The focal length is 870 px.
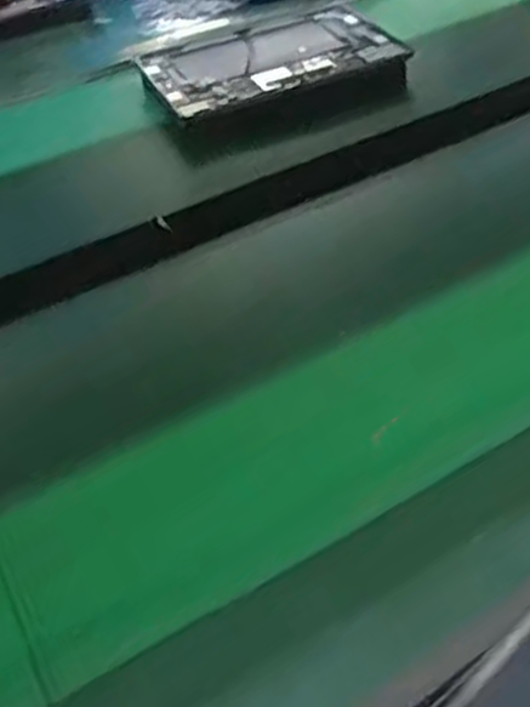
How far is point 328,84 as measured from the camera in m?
0.854

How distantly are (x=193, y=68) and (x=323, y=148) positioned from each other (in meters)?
0.158

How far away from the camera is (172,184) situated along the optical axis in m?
0.931

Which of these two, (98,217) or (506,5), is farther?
(506,5)

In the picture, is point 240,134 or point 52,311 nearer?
point 52,311

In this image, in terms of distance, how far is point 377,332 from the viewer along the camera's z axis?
91.3cm

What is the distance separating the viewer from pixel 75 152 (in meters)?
0.914

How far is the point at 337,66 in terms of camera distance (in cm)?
83.4

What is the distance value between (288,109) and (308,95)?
0.027 metres

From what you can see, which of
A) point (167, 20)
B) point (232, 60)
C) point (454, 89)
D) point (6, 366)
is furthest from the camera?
point (454, 89)

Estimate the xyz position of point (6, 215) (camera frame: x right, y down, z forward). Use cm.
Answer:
(-27.2, -14.7, 93.1)

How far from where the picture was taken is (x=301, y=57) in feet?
2.822

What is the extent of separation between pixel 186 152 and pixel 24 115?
0.167 m

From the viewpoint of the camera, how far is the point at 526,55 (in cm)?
110.8

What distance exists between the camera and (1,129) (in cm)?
89.0

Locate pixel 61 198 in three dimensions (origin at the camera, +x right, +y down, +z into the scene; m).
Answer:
(-0.217, -0.166, 0.935)

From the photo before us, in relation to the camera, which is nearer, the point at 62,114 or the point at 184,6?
the point at 62,114

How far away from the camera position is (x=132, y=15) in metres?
1.017

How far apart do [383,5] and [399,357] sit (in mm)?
487

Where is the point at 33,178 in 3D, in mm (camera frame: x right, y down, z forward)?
(-244, -184, 922)

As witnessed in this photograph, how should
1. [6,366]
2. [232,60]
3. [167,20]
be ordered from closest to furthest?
1. [6,366]
2. [232,60]
3. [167,20]

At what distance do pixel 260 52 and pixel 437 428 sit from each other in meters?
0.437

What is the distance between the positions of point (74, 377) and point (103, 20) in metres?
0.500
